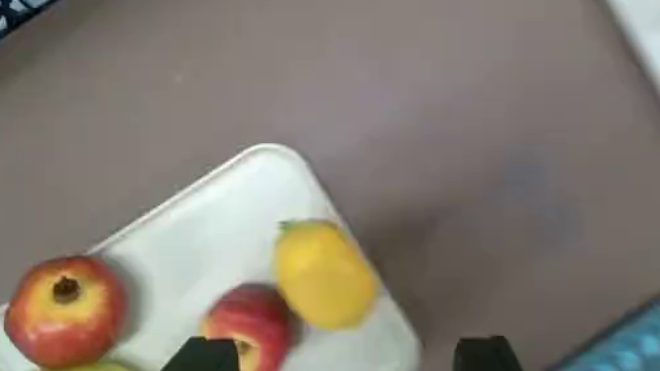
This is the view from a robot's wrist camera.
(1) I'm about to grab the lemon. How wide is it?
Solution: Approx. 68 millimetres.
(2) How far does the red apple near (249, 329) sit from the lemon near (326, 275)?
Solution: Approx. 66 millimetres.
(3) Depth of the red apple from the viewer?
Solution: Approx. 348 millimetres.
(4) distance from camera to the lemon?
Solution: Approx. 346 millimetres.
